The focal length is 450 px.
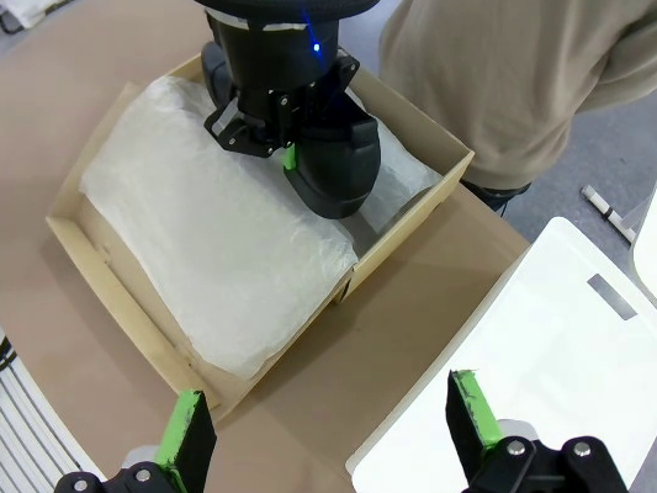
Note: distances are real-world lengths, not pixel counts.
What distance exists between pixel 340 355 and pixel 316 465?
0.129 metres

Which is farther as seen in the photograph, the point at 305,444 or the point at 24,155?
the point at 24,155

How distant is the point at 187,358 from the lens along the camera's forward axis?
0.486 metres

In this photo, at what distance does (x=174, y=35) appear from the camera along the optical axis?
684mm

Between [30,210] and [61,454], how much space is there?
35.8 cm

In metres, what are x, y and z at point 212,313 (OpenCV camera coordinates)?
(-0.124, 0.072, 0.463)

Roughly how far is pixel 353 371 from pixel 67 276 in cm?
37.7

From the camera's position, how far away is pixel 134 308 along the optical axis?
49.2 cm

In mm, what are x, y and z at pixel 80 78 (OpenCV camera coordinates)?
(-416, -281, 633)

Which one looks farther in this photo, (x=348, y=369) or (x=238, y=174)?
(x=348, y=369)

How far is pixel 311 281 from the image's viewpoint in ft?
1.380

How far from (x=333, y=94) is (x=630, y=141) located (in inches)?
90.33

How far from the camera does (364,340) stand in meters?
0.512

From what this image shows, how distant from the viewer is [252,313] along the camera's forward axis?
1.461 feet

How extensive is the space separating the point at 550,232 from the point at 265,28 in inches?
14.29

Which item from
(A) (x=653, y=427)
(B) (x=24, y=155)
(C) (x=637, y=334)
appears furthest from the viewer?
(B) (x=24, y=155)

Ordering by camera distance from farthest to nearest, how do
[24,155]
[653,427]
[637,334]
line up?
[24,155], [637,334], [653,427]

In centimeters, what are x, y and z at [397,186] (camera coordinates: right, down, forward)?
(8.0, -6.9, 51.1)

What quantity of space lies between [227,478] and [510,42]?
0.620m

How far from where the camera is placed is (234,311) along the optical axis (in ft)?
1.484

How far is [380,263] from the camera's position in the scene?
1.804 ft

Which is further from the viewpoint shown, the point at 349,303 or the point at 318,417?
the point at 349,303

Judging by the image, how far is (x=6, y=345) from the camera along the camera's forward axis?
58.1cm
